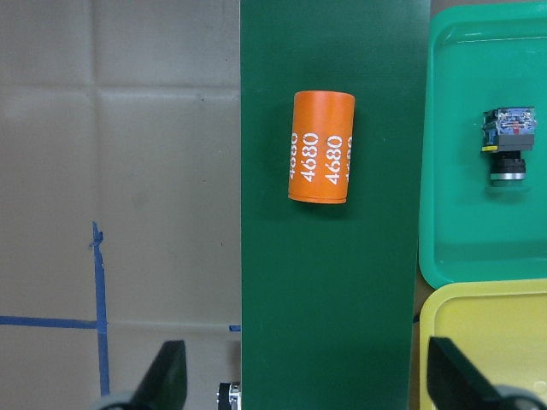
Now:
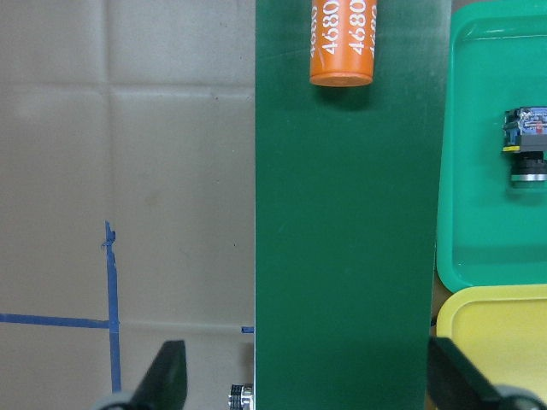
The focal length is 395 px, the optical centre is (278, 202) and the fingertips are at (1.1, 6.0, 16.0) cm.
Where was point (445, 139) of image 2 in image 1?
[426, 139]
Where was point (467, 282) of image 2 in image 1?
[448, 278]
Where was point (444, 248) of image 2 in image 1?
[426, 246]
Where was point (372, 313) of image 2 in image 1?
[356, 312]
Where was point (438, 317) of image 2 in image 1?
[420, 313]
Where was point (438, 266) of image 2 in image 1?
[420, 263]
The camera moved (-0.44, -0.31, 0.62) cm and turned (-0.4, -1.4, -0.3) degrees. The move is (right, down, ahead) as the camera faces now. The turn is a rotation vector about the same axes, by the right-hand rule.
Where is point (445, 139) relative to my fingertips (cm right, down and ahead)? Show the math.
Same point in image 1: (426, 139)
Lens distortion: small
With the camera's turn undone = (426, 139) rotated by (0.4, 1.4, 0.3) degrees = (438, 136)
Parallax in x = 438 - 445 = -7 px, too small to triangulate
Depth by eye ≈ 35.0 cm
Right of the camera = (x - centre x) × depth / focal length = (445 - 278) × 35.0 / 395 = 14.8 cm
Down from the camera = (y - centre y) × depth / focal length = (139 - 202) × 35.0 / 395 = -5.6 cm
From the fingertips = (right, down, depth) - fingertips = (14.8, -5.6, 35.0) - (1.1, 6.0, 16.0) = (13.7, -11.6, 19.0) cm
Would the fingertips close on that exact spot? no
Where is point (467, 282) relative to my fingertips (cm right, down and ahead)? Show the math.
Same point in image 1: (448, 278)
Lens distortion: small
With the camera's turn undone = (448, 278) rotated by (0.4, 1.4, 0.3) degrees = (459, 277)
Parallax in x = 459 - 467 = -8 px, too small to triangulate
Depth by eye ≈ 36.7 cm
Right of the camera = (x - centre x) × depth / focal length = (467 - 278) × 36.7 / 395 = 17.6 cm
Down from the camera = (y - centre y) × depth / focal length = (282 - 202) × 36.7 / 395 = 7.4 cm
From the fingertips = (right, down, depth) - fingertips = (17.6, 7.4, 36.7) - (1.1, 6.0, 16.0) = (16.5, 1.4, 20.7) cm
Would the fingertips close on that exact spot? no
